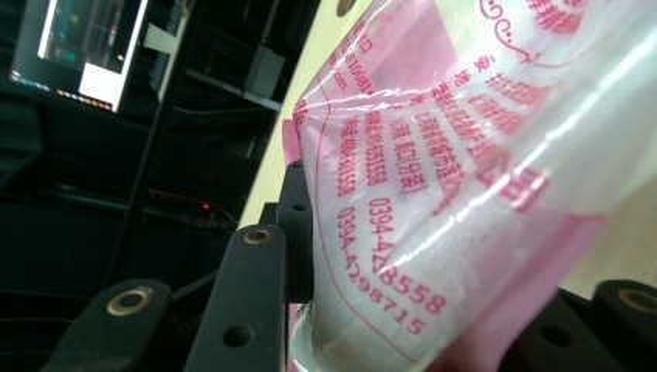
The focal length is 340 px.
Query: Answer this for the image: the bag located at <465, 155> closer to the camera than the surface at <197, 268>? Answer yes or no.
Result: yes
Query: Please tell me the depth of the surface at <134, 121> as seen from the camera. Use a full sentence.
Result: Seen from the camera, the surface at <134, 121> lies at a depth of 148.3 centimeters.
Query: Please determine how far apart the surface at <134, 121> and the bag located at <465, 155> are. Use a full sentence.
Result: The bag located at <465, 155> lies at a distance from the surface at <134, 121> of about 169.0 centimeters.
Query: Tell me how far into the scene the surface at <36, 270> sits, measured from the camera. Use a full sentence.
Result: The z-distance from the camera to the surface at <36, 270> is 118.4 centimeters.
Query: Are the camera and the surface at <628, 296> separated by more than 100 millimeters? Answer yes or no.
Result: no
